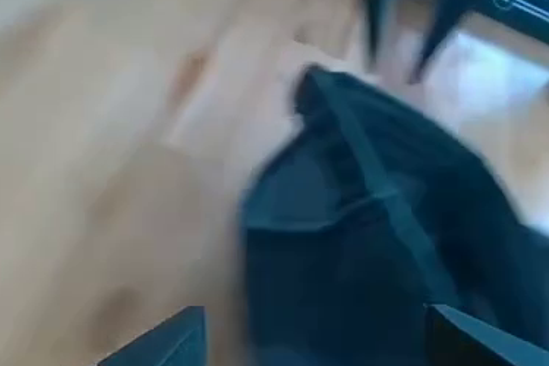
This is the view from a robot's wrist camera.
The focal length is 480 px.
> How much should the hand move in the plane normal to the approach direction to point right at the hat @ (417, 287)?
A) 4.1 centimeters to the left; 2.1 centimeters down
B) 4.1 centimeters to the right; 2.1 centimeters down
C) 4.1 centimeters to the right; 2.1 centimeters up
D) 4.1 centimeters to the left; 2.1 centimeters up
B
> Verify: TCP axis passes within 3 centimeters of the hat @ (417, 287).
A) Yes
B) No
B
